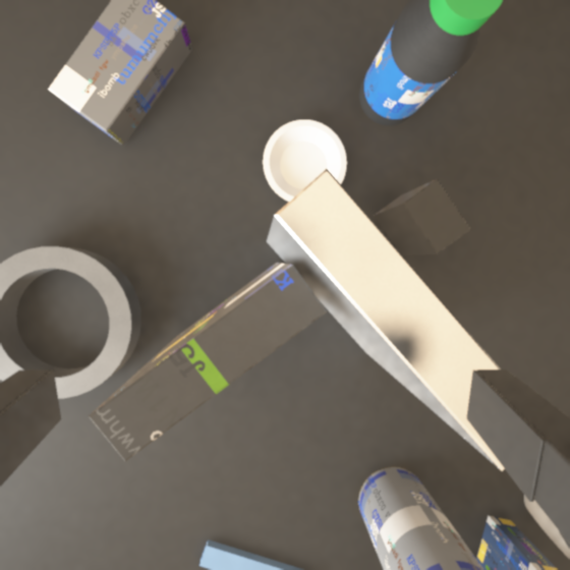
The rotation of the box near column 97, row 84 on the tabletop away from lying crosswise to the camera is 54°.
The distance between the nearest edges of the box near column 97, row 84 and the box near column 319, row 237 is 0.125 meters.
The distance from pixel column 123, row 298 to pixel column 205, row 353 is 0.157 meters.
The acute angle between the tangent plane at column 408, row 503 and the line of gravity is 0°.
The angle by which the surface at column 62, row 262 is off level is 0°.
